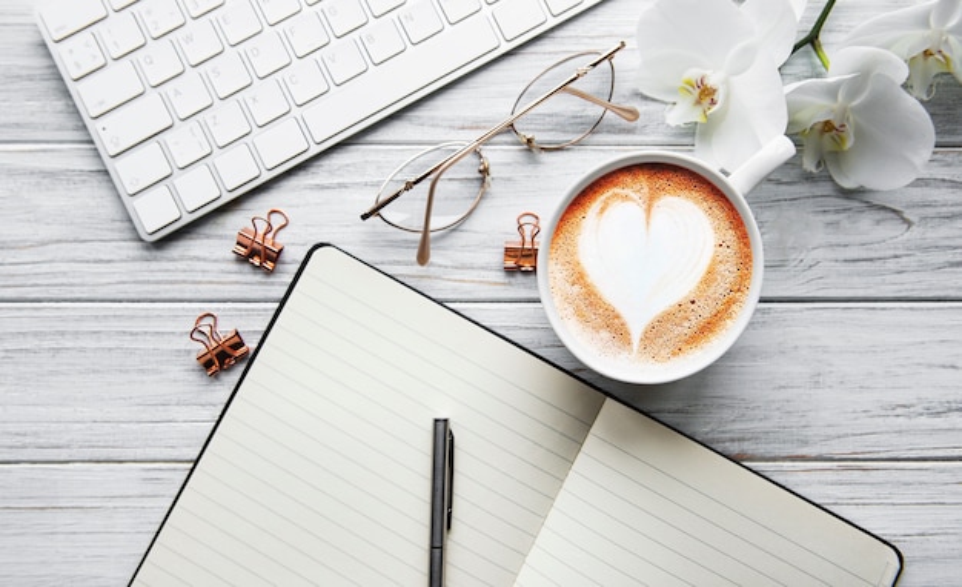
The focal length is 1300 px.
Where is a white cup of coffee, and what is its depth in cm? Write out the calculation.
Pixel: (655, 263)
Edge pixels: (572, 352), (781, 137)
Apparent size = √((781 - 572)² + (352 - 137)²) = 300 px
Actual size ≈ 11.9 cm
Distance from the camera = focal length · actual size / apparent size = 1300 · 11.9 / 300 = 51.6 cm
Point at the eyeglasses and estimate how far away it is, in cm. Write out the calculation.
Pixel: (466, 162)
Edge pixels: (361, 217), (623, 48)
Apparent size = √((623 - 361)² + (217 - 48)²) = 312 px
Actual size ≈ 13.5 cm
Distance from the camera = focal length · actual size / apparent size = 1300 · 13.5 / 312 = 56.2 cm
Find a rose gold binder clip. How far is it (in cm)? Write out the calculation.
Pixel: (217, 344)
Edge pixels: (197, 317), (232, 364)
Apparent size = √((232 - 197)² + (364 - 317)²) = 59 px
Actual size ≈ 2.5 cm
Distance from the camera = focal length · actual size / apparent size = 1300 · 2.5 / 59 = 55.1 cm
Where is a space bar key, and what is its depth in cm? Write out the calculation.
Pixel: (400, 77)
Edge pixels: (308, 128), (490, 26)
Apparent size = √((490 - 308)² + (128 - 26)²) = 209 px
Actual size ≈ 8.9 cm
Distance from the camera = focal length · actual size / apparent size = 1300 · 8.9 / 209 = 55.4 cm
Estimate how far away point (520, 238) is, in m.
0.563
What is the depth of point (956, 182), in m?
0.566
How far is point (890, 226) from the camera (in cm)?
56.5
